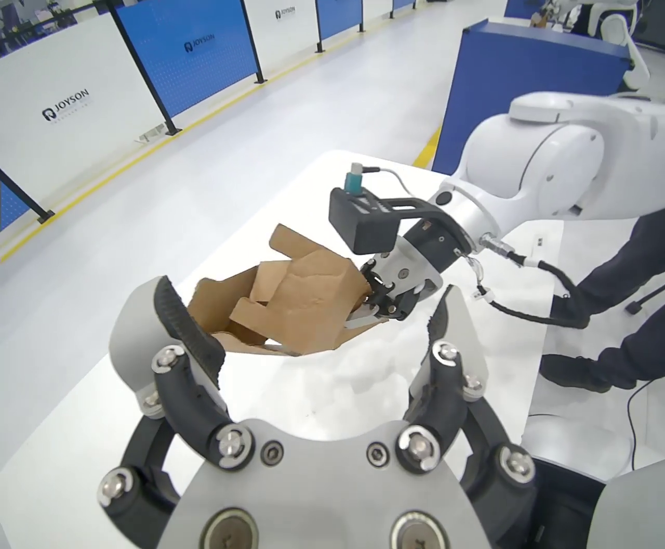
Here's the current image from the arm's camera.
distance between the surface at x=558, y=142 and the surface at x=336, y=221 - 0.182 m
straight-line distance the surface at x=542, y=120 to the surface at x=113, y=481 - 0.320 m
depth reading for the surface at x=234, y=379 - 0.372 m
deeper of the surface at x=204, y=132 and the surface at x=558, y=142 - the surface at x=204, y=132
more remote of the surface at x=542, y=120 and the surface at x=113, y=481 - the surface at x=542, y=120
